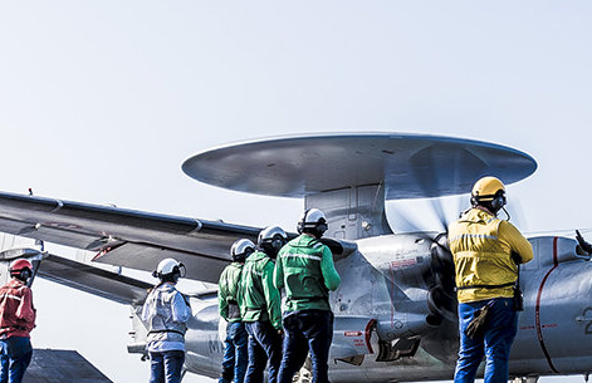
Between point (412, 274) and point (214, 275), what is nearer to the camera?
point (412, 274)

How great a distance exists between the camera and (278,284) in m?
10.2

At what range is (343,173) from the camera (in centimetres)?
1674

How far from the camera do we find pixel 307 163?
1661cm

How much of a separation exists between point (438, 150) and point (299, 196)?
320 centimetres

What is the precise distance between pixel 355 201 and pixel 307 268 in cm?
741

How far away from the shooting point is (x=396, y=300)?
45.5 feet

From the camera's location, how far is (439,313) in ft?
44.7

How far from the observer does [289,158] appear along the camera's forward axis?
16.6 m

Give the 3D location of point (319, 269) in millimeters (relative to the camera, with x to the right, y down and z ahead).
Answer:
(201, 657, 9539)

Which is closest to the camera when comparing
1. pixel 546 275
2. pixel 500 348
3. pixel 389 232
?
pixel 500 348

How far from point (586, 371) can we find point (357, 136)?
437 centimetres

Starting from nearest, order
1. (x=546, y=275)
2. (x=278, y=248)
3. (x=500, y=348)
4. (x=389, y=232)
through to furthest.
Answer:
1. (x=500, y=348)
2. (x=278, y=248)
3. (x=546, y=275)
4. (x=389, y=232)

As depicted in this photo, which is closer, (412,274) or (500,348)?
(500,348)

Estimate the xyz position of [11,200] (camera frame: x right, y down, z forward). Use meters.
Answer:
(-3.64, 0.12, 14.62)

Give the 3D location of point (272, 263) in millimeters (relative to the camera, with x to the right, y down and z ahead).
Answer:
(-224, 673, 10630)

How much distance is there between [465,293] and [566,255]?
585 centimetres

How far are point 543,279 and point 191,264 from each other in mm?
6105

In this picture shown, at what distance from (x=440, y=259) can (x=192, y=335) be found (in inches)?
228

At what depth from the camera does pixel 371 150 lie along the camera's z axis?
1588 cm

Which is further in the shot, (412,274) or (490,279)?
(412,274)

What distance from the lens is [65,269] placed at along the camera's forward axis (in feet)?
64.4

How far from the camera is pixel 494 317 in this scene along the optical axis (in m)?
8.12
